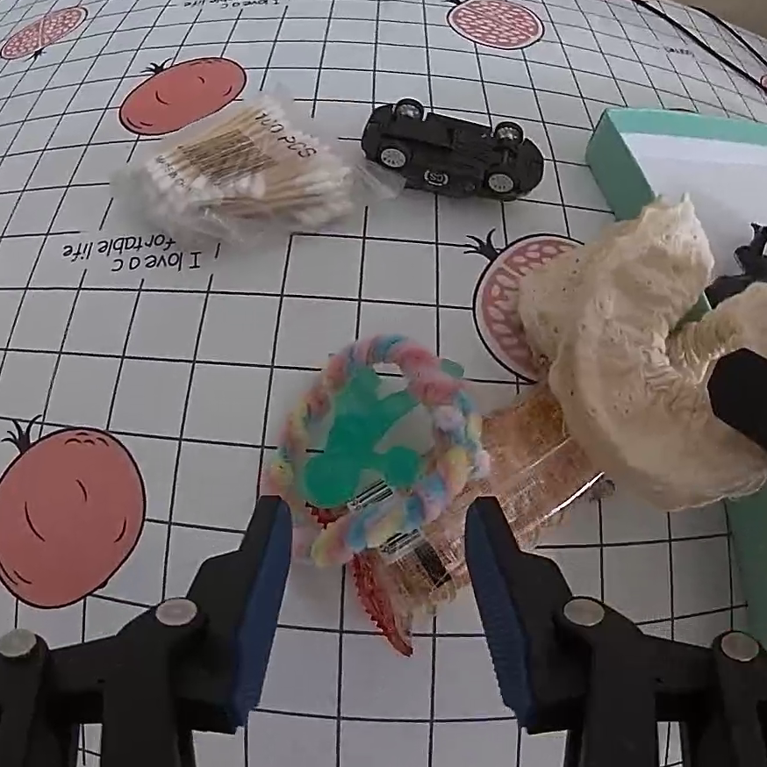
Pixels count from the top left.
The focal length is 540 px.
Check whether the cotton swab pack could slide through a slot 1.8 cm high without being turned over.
No.
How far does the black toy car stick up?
Its top is 2.6 cm up.
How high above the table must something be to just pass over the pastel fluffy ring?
Its top is 3.5 cm up.
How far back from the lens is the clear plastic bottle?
I'd say 15.6 cm.
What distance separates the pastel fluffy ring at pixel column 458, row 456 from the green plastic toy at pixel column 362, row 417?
About 3.0 cm, straight-line.
